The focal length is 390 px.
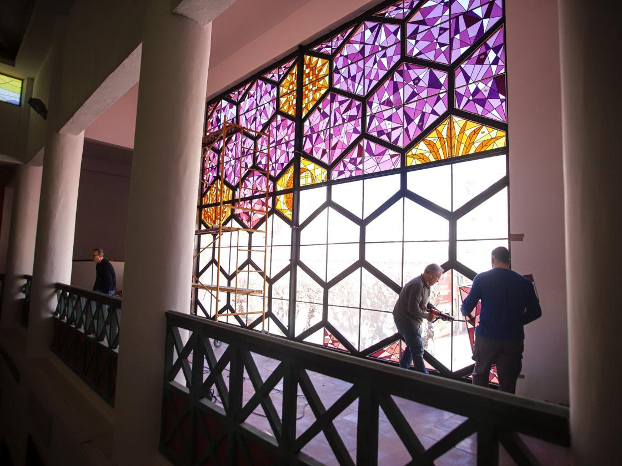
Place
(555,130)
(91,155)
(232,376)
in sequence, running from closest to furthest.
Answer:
1. (232,376)
2. (555,130)
3. (91,155)

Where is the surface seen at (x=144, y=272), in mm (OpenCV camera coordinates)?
(-1119, 262, 2666)

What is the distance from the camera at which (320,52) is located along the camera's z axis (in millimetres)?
6830

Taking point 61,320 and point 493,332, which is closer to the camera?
point 493,332

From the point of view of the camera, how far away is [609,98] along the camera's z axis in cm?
86

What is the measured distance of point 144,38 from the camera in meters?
2.92

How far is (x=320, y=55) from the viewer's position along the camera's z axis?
682 cm

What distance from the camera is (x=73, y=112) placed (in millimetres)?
4899

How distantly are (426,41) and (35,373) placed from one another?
21.3 ft

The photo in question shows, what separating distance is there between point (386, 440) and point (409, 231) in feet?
9.39

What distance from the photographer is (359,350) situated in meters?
5.68

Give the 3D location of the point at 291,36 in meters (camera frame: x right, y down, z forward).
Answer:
(-0.35, -3.60, 7.20)

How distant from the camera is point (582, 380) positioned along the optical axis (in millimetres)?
892

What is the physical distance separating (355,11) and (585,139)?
19.8ft

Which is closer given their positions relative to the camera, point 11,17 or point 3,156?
point 11,17

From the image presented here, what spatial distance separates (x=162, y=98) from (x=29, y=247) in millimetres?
6421

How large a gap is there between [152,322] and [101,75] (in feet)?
9.43

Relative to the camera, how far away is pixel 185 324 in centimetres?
248

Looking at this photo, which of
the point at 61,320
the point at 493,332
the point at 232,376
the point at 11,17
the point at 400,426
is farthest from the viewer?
the point at 11,17

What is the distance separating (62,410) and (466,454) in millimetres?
3526

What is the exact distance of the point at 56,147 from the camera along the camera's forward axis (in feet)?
18.0

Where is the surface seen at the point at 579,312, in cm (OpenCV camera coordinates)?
(64, 19, 92)

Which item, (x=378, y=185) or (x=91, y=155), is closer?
(x=378, y=185)
